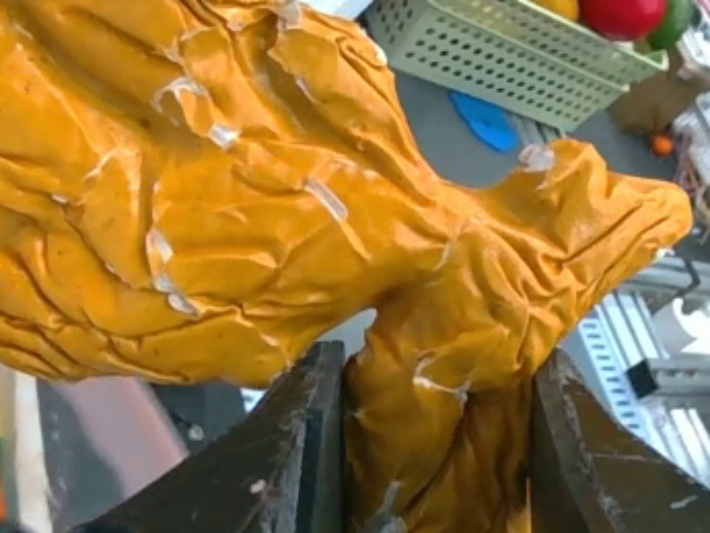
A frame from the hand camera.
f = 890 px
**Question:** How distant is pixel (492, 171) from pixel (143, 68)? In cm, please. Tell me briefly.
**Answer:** Straight-line distance, pixel (143, 68) to pixel (492, 171): 77.2 centimeters.

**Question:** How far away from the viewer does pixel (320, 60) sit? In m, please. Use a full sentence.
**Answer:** The distance from the camera to pixel (320, 60) is 0.117 meters.

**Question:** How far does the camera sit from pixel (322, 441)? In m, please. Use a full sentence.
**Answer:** Seen from the camera, pixel (322, 441) lies at a depth of 0.101 meters.

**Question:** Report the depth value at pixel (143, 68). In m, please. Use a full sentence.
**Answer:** The range from the camera to pixel (143, 68) is 0.117 meters.

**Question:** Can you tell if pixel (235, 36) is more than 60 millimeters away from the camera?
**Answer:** Yes.

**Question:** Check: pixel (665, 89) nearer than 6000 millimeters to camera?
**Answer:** Yes.

